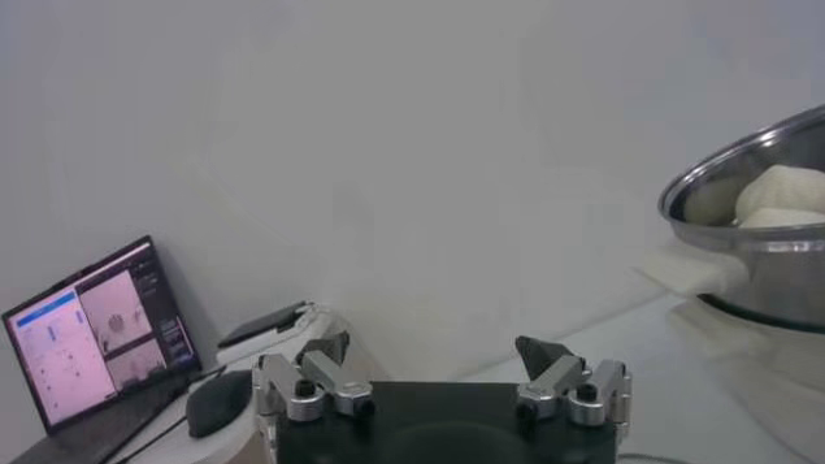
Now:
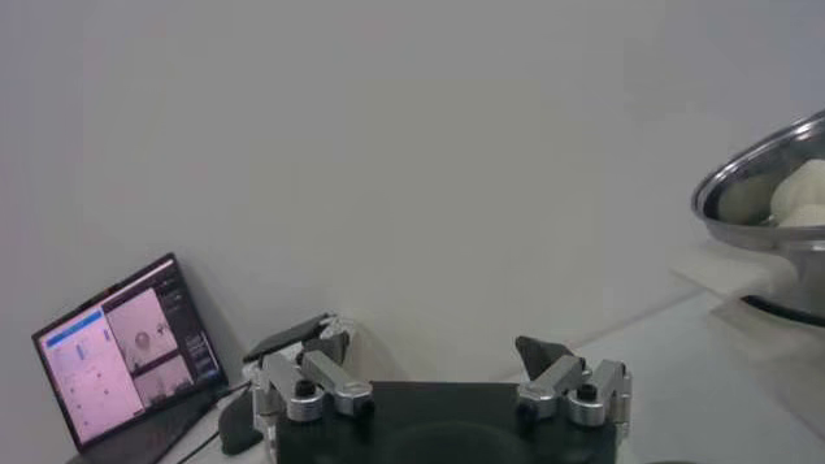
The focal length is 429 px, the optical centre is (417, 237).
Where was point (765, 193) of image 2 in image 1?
[731, 196]
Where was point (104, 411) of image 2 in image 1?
[75, 393]
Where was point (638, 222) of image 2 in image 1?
[613, 222]
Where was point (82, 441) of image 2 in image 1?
[51, 423]
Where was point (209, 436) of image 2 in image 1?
[178, 419]
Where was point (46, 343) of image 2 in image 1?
[16, 324]
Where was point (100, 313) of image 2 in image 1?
[73, 295]
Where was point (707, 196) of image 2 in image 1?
[674, 198]
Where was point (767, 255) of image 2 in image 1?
[722, 255]
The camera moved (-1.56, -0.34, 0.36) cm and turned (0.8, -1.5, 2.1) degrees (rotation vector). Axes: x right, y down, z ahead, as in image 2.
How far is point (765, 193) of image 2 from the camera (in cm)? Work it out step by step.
Same point in image 1: (731, 196)
Lens distortion: small
With the camera's turn undone = (731, 196) rotated by (-0.8, 1.5, -2.1) degrees = (746, 189)
Disparity in x = 746 − 765 = -19 px
Pixels from centre = 746 − 417 = 329 px
Depth = (focal length × move right − pixels from centre × move ahead) ÷ disparity = (429 × (-1.56) − 329 × 0.36) ÷ (-19) = (-669.24 − 118.44) ÷ (-19) = -787.68 ÷ (-19) = 41.5 cm
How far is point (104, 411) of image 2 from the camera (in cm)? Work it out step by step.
Same point in image 1: (75, 393)
Lens distortion: small
With the camera's turn undone = (75, 393) rotated by (-0.8, 1.5, -2.1) degrees = (97, 409)
Disparity in x = 97 − 104 = -7 px, too small to triangulate
Depth by eye ≈ 79.2 cm
